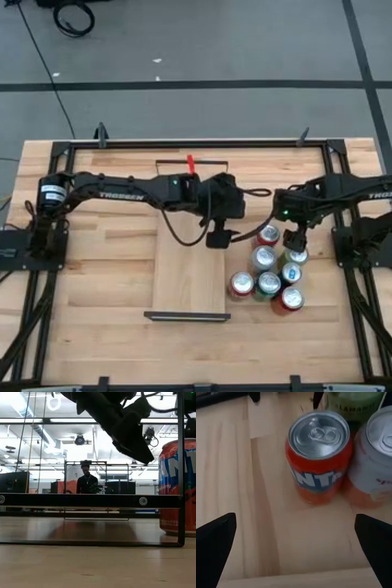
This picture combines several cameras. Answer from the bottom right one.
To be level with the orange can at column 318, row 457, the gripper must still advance 0.055 m.
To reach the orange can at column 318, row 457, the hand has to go right.
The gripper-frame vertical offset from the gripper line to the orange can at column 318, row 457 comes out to 0.032 m up.
